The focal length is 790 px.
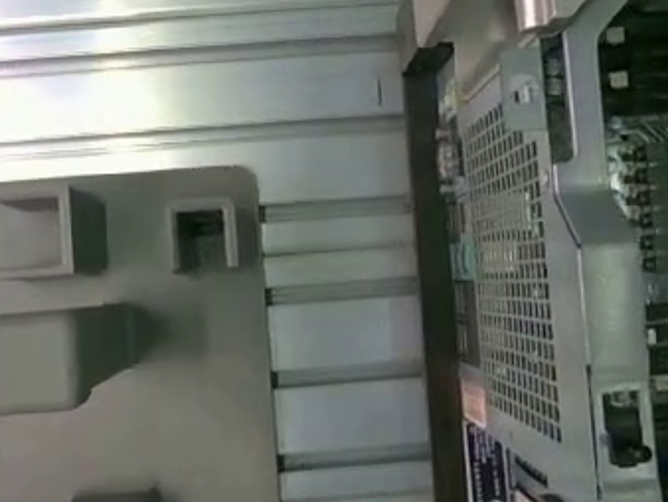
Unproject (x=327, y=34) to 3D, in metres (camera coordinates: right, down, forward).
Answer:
(-0.004, -0.105, 0.381)

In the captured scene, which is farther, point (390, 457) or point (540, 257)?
point (390, 457)

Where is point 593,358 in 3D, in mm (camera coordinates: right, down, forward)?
(69, 29, 211)

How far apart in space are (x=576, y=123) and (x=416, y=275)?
0.16m

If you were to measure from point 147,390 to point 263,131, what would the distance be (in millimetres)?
135

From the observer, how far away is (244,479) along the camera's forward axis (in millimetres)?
365

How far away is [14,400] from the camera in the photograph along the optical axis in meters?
0.22

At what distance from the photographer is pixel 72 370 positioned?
22.5 cm

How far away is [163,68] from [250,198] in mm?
77

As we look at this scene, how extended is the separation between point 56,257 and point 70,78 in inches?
3.46

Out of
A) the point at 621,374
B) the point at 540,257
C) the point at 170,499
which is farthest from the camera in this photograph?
the point at 170,499

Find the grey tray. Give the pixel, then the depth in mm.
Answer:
(218, 356), 366 mm

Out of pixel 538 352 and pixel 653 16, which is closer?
pixel 538 352

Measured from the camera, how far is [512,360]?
281mm

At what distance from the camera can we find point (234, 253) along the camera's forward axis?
0.33 meters

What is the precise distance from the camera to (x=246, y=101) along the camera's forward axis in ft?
1.24

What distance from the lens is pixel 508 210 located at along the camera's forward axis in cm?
27.1

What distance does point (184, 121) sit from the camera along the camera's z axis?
0.37m
